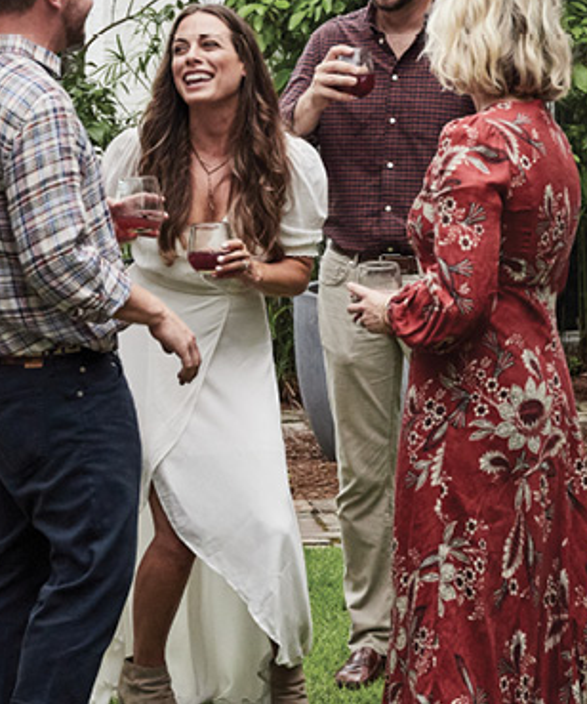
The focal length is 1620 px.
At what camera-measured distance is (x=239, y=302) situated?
177 inches

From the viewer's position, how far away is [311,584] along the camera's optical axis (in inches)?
241

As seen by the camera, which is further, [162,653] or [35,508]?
[162,653]

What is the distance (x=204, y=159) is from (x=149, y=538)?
3.62 feet

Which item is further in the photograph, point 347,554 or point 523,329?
point 347,554

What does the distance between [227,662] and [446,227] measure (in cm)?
183

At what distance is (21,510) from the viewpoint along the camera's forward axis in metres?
3.88

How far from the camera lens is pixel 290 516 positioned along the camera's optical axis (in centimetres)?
454

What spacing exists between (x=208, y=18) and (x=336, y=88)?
0.43 meters

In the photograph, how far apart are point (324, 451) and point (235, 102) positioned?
3.76 metres

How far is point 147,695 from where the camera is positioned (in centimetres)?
462

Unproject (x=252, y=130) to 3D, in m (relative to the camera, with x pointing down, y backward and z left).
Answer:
(-0.62, -4.51, 0.11)

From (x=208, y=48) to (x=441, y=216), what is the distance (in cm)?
129

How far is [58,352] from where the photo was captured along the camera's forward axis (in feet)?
12.1

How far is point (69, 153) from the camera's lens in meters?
3.51

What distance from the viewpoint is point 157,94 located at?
4565 mm

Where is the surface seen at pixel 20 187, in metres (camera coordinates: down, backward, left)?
(-0.35, -3.49, 0.59)

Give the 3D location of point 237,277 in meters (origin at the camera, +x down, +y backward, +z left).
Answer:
(-0.20, -4.35, 0.15)

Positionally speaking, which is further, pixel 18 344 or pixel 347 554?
pixel 347 554

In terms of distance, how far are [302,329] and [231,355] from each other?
135 inches

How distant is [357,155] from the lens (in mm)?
5203
